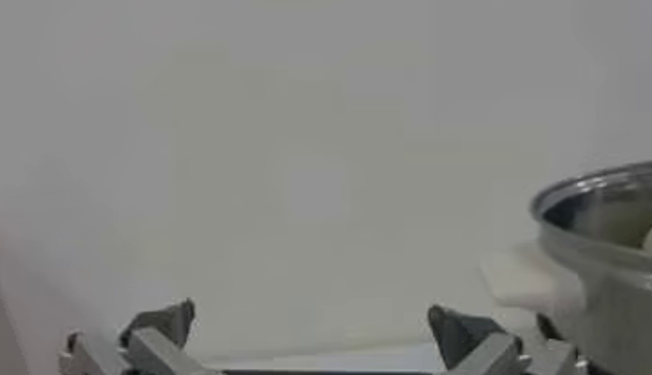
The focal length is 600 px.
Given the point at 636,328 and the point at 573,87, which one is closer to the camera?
the point at 636,328

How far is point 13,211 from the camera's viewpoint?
0.71 meters

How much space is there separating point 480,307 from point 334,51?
0.34m

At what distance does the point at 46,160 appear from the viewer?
0.70m

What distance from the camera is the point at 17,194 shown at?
0.71 meters

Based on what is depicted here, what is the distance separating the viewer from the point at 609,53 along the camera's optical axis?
2.182 feet

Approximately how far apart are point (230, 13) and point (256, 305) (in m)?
0.35

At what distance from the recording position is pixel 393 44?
26.46 inches

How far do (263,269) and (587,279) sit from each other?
0.46 m

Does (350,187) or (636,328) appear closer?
(636,328)

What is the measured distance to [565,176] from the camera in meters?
0.69

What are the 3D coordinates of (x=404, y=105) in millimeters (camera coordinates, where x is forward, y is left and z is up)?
(683, -89, 93)

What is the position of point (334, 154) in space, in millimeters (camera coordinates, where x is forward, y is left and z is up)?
(694, -8, 38)

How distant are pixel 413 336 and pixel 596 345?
1.396 feet

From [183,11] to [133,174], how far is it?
201 millimetres

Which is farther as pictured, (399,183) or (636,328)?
(399,183)

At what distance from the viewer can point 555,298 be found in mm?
318

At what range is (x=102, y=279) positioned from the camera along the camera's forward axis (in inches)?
28.64

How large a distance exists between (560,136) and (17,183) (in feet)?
2.12

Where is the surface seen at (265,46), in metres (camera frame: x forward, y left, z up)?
(0.676, 0.070, 0.162)

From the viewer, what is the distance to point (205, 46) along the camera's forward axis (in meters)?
0.68
